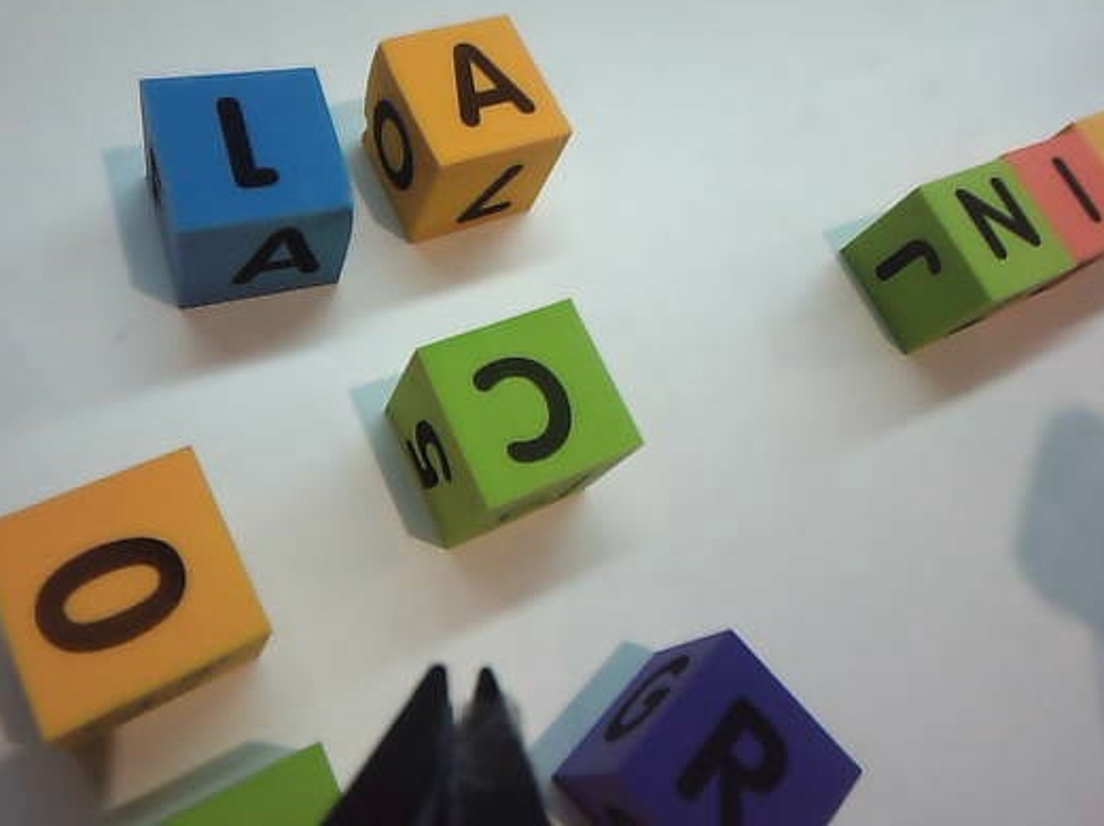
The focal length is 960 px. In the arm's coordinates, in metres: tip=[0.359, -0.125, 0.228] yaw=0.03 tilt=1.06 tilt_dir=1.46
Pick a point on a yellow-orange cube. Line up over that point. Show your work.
Yellow-orange cube: at (121, 591)
Where the gripper would land: (323, 822)
Gap right in the picture ≈ -0.055 m
Gap up in the picture ≈ 0.042 m
Picture right, in the arm's axes = (cos(yaw), sin(yaw)) = (cos(0.03), sin(0.03)) = (1.000, 0.030)
Picture up, in the arm's axes = (-sin(yaw), cos(yaw)) = (-0.030, 1.000)
Move = gap right * picture right + gap up * picture up = -0.055 * (1.000, 0.030) + 0.042 * (-0.030, 1.000) = (-0.056, 0.040) m
Target = tip + move = (0.359, -0.125) + (-0.056, 0.040) = (0.303, -0.085) m
Distance to move = sqrt((-0.056)^2 + 0.040^2) = 0.069 m
Lined up to begin with (within 0.02 m)? 0.069 >= 0.02, so no
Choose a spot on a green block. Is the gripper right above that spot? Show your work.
Green block: at (507, 414)
Where the gripper would land: (323, 822)
Gap right in the picture ≈ 0.032 m
Gap up in the picture ≈ 0.098 m
Picture right, in the arm's axes = (cos(yaw), sin(yaw)) = (cos(0.03), sin(0.03)) = (1.000, 0.030)
Picture up, in the arm's axes = (-sin(yaw), cos(yaw)) = (-0.030, 1.000)
Move = gap right * picture right + gap up * picture up = 0.032 * (1.000, 0.030) + 0.098 * (-0.030, 1.000) = (0.029, 0.099) m
Target = tip + move = (0.359, -0.125) + (0.029, 0.099) = (0.388, -0.026) m
Distance to move = sqrt(0.029^2 + 0.099^2) = 0.103 m
Lined up (within 0.02 m)? 0.103 >= 0.02, so no
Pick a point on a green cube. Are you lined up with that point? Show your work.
Green cube: at (291, 793)
Where the gripper would land: (323, 822)
Gap right in the picture ≈ -0.011 m
Gap up in the picture ≈ 0.003 m
Picture right, in the arm's axes = (cos(yaw), sin(yaw)) = (cos(0.03), sin(0.03)) = (1.000, 0.030)
Picture up, in the arm's axes = (-sin(yaw), cos(yaw)) = (-0.030, 1.000)
Move = gap right * picture right + gap up * picture up = -0.011 * (1.000, 0.030) + 0.003 * (-0.030, 1.000) = (-0.011, 0.003) m
Target = tip + move = (0.359, -0.125) + (-0.011, 0.003) = (0.348, -0.122) m
Distance to move = sqrt((-0.011)^2 + 0.003^2) = 0.011 m
Lined up (within 0.02 m)? 0.011 < 0.02, so yes
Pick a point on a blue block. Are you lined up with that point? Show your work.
Blue block: at (248, 181)
Where the gripper would land: (323, 822)
Gap right in the picture ≈ -0.047 m
Gap up in the picture ≈ 0.156 m
Picture right, in the arm's axes = (cos(yaw), sin(yaw)) = (cos(0.03), sin(0.03)) = (1.000, 0.030)
Picture up, in the arm's axes = (-sin(yaw), cos(yaw)) = (-0.030, 1.000)
Move = gap right * picture right + gap up * picture up = -0.047 * (1.000, 0.030) + 0.156 * (-0.030, 1.000) = (-0.052, 0.155) m
Target = tip + move = (0.359, -0.125) + (-0.052, 0.155) = (0.307, 0.030) m
Distance to move = sqrt((-0.052)^2 + 0.155^2) = 0.163 m
Lined up (within 0.02 m)? 0.163 >= 0.02, so no
